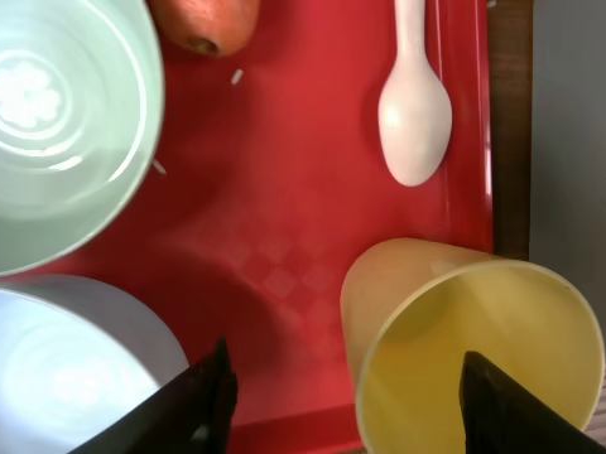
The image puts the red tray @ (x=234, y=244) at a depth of 180 mm.
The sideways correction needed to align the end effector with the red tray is 49 mm to the left.
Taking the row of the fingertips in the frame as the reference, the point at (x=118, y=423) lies below it.
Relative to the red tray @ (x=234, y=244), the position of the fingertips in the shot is lower.
